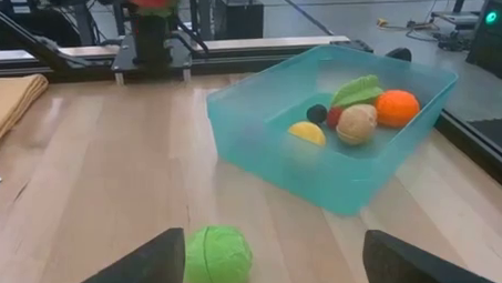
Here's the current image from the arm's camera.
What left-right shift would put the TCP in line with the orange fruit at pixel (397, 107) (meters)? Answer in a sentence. For the fingers to line up with the orange fruit at pixel (397, 107), the hand should shift 0.175 m right.
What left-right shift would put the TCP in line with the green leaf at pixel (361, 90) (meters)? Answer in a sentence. For the fingers to line up with the green leaf at pixel (361, 90), the hand should shift 0.140 m right.
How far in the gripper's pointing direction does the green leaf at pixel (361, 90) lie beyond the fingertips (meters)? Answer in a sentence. To be level with the green leaf at pixel (361, 90), the gripper must still advance 0.383 m.
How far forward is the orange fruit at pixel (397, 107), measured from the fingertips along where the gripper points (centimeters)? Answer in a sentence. For the fingertips to be even with the orange fruit at pixel (397, 107), the arm must advance 34.9 cm.
